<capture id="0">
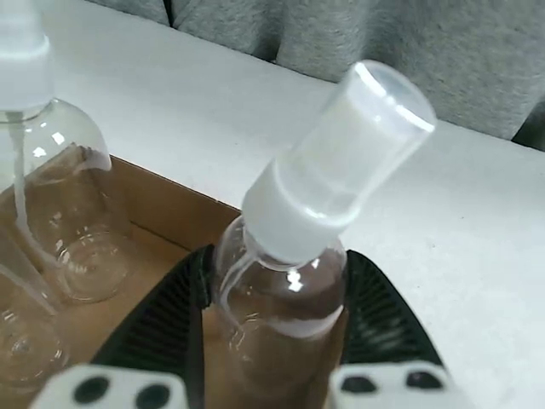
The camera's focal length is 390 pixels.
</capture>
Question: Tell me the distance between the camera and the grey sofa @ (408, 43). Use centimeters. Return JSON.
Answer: {"value_cm": 25.7}

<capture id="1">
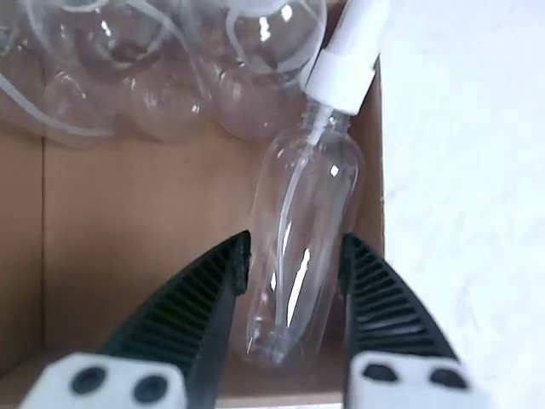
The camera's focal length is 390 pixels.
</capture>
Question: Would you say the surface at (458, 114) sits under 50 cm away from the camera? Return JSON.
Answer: {"value": true}

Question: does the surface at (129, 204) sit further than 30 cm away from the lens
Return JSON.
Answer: {"value": false}

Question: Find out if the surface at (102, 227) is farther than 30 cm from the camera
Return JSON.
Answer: {"value": false}

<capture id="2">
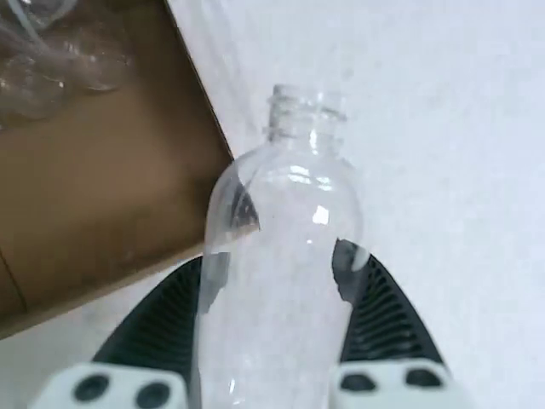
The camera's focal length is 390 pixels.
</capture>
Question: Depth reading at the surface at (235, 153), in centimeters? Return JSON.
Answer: {"value_cm": 23.8}

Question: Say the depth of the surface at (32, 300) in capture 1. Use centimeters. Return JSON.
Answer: {"value_cm": 18.9}

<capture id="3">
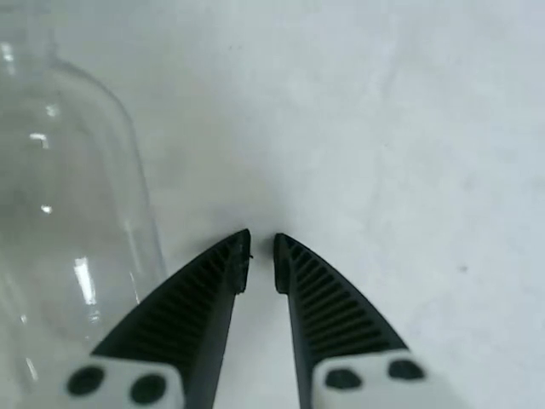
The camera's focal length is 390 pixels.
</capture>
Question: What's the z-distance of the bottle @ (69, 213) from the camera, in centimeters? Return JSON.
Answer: {"value_cm": 12.7}

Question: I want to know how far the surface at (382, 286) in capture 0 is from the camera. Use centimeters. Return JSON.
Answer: {"value_cm": 10.8}

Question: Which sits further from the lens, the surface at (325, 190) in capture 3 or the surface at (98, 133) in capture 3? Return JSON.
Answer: {"value": "surface at (325, 190) in capture 3"}

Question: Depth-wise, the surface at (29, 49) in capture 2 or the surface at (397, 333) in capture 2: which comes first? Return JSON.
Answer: {"value": "surface at (397, 333) in capture 2"}

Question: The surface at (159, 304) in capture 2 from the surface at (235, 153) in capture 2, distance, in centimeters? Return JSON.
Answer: {"value_cm": 15.1}

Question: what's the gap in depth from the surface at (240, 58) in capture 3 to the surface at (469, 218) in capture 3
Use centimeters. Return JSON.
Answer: {"value_cm": 2.8}

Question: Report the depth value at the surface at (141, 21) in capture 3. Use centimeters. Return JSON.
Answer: {"value_cm": 12.0}

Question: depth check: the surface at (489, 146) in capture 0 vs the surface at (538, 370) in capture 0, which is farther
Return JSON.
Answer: {"value": "surface at (489, 146) in capture 0"}

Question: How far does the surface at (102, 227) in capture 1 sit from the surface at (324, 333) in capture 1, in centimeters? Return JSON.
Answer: {"value_cm": 12.7}

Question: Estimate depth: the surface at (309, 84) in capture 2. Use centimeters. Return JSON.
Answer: {"value_cm": 23.7}

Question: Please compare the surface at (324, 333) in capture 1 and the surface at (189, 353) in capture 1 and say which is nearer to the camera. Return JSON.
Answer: {"value": "surface at (189, 353) in capture 1"}

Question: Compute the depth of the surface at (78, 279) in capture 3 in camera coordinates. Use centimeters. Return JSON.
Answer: {"value_cm": 13.6}

